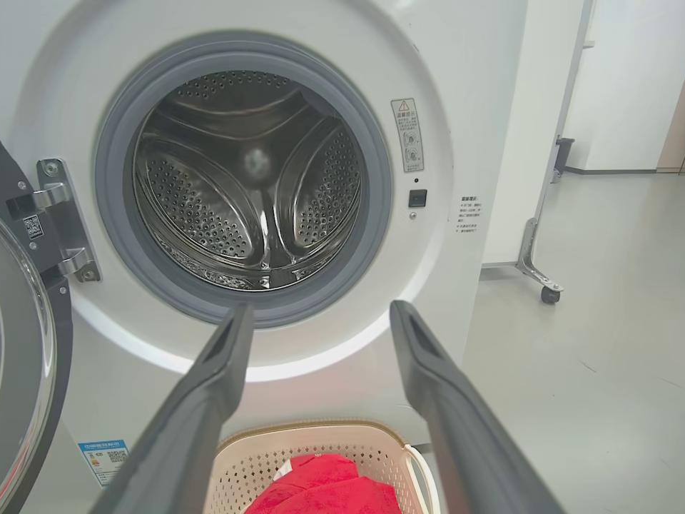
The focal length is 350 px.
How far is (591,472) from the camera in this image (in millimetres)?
587

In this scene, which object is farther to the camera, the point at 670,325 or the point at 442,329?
the point at 670,325

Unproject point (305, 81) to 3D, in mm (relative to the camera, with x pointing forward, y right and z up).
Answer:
(331, -35, 169)

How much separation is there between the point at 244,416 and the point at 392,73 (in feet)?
1.512

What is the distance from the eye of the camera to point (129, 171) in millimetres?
335

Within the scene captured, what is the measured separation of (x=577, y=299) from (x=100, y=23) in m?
1.316

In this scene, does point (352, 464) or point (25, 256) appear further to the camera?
point (352, 464)

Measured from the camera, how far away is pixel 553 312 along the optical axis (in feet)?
3.470

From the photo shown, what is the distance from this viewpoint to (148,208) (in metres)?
0.377

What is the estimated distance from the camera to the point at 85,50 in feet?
0.929

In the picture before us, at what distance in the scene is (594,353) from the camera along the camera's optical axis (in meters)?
0.885

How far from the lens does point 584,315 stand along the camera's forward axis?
1.048m

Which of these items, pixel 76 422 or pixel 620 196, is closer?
pixel 76 422

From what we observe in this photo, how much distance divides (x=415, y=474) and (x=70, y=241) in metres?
0.478

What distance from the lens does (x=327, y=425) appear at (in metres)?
0.491

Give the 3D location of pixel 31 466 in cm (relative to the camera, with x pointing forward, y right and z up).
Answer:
(20.9, -20.5, -13.9)

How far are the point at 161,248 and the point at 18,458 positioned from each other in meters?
0.250
